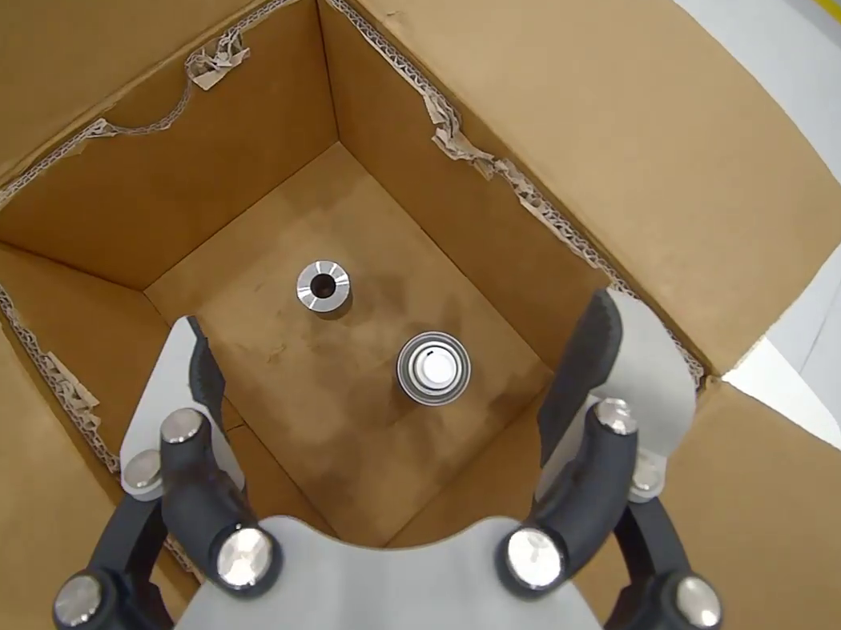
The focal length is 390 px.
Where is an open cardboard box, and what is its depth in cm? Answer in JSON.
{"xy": [588, 118], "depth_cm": 18.9}
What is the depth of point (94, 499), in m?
0.155
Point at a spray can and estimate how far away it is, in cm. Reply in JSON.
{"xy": [432, 371], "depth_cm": 22.1}
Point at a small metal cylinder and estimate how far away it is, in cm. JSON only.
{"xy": [322, 287], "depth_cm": 29.5}
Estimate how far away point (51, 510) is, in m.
0.153
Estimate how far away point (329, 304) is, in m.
0.284
